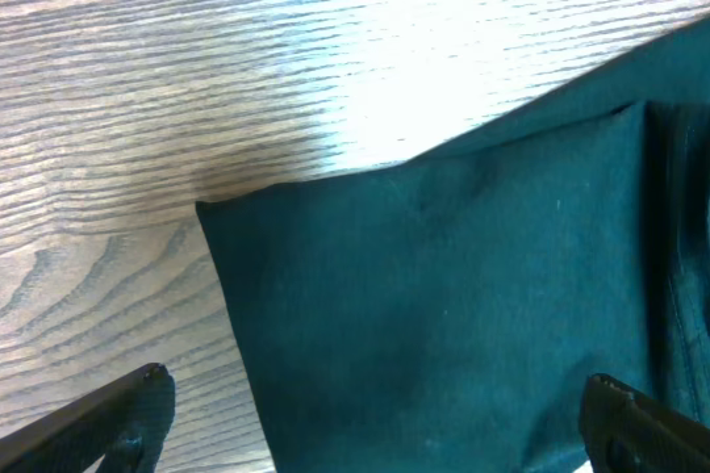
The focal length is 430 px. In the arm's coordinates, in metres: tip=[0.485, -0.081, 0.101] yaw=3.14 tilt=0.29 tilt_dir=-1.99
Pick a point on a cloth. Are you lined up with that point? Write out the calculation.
Cloth: pixel (569, 250)
Spot straight below the gripper: (350, 267)
Offset right in the image ≈ 0.108 m
Offset up in the image ≈ 0.006 m
Image right, in the arm's axes = (cos(yaw), sin(yaw)) = (cos(3.14), sin(3.14)) = (-1.000, 0.002)
Image up, in the arm's axes = (-sin(yaw), cos(yaw)) = (-0.002, -1.000)
Move = offset right * image right + offset up * image up = 0.108 * (-1.000, 0.002) + 0.006 * (-0.002, -1.000) = (-0.108, -0.006) m
Target = tip + move = (0.485, -0.081) + (-0.108, -0.006) = (0.377, -0.087) m
Distance to move = sqrt((-0.108)^2 + (-0.006)^2) = 0.108 m
Lined up (within 0.02 m)? 0.108 >= 0.02, so no
